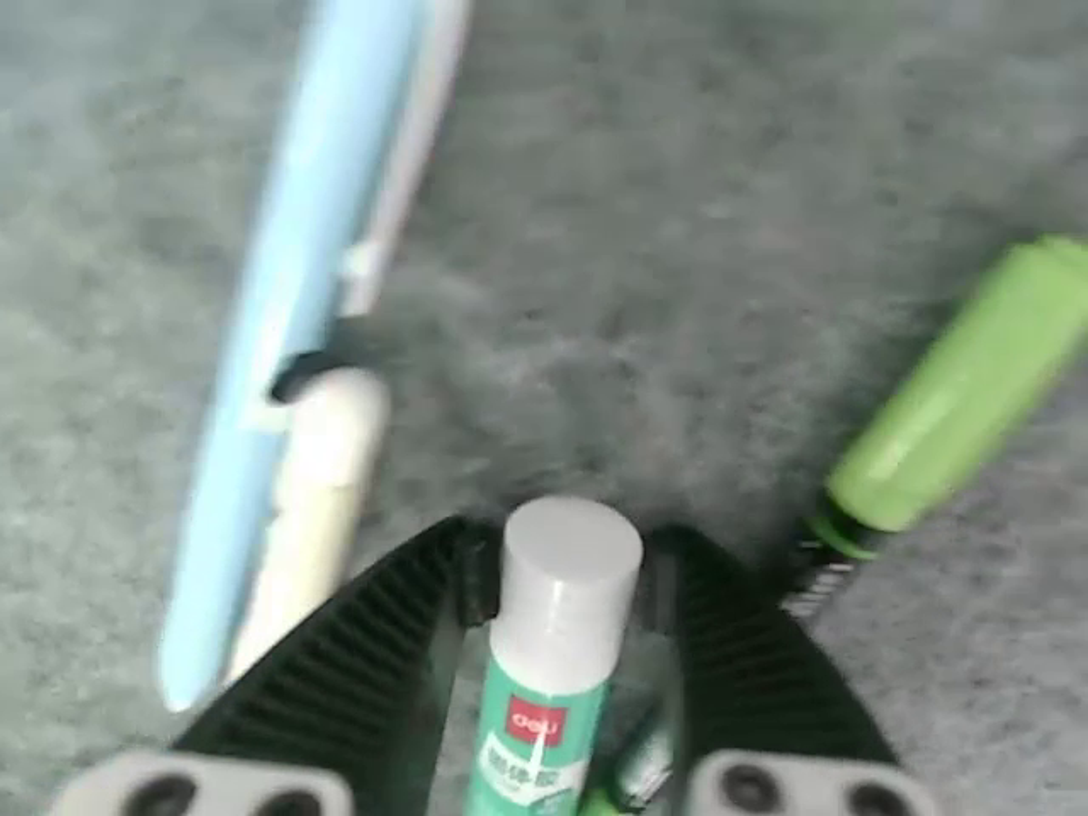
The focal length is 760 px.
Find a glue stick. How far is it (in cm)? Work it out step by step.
Position in the image: (551, 665)
Edge pixels: (489, 651), (610, 670)
Apparent size = √((610 − 489)² + (670 − 651)²) = 122 px
True size ≈ 1.9 cm
Depth = focal length × true size / apparent size = 760 × 1.9 / 122 = 11.8 cm
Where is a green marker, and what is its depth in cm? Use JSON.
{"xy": [952, 400], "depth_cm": 10.1}
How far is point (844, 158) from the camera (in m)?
0.09
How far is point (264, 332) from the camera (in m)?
0.10
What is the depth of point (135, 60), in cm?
9.7
